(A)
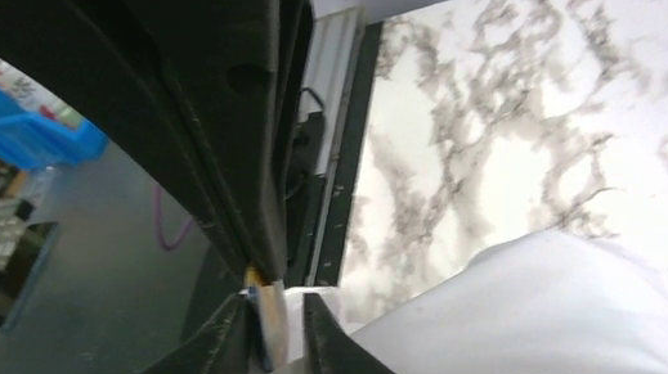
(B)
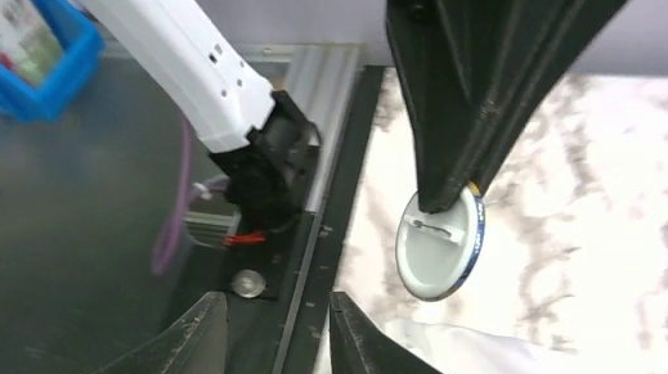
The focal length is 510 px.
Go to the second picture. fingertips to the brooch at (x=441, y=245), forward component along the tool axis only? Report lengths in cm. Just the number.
2.2
